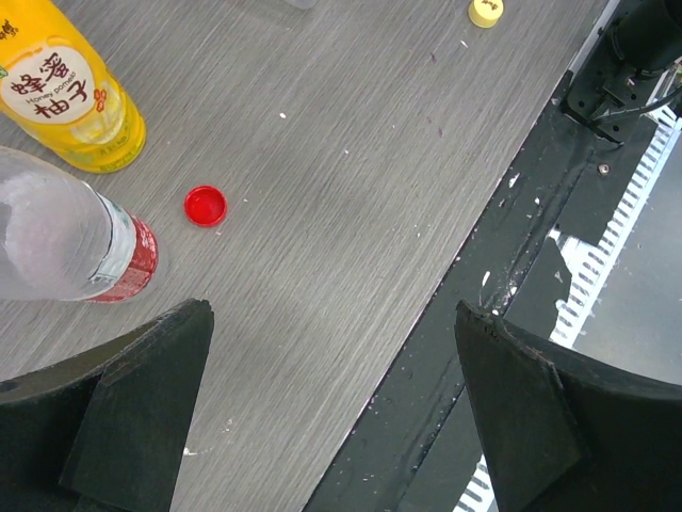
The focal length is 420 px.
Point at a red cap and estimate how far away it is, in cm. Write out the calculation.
Position in the image: (205, 202)
Edge pixels: (184, 205), (227, 205)
Apparent size = 227 − 184 = 43 px
Physical size ≈ 3.2 cm
Distance from the camera = focal length × physical size ÷ apparent size = 420 × 3.2 ÷ 43 = 31.3 cm
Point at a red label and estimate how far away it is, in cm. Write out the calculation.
Position in the image: (135, 277)
Edge pixels: (112, 302), (150, 230)
Apparent size = √((150 − 112)² + (302 − 230)²) = 81 px
Physical size ≈ 5.0 cm
Distance from the camera = focal length × physical size ÷ apparent size = 420 × 5.0 ÷ 81 = 25.9 cm
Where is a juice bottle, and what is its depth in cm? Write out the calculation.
Position in the image: (60, 93)
Edge pixels: (18, 123), (97, 53)
Apparent size = √((97 − 18)² + (123 − 53)²) = 106 px
Physical size ≈ 6.0 cm
Distance from the camera = focal length × physical size ÷ apparent size = 420 × 6.0 ÷ 106 = 23.8 cm
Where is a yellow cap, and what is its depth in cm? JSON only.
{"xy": [482, 15], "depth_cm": 38.3}
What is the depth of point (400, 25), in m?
0.382
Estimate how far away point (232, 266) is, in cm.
33.2
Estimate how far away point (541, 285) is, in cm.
36.4
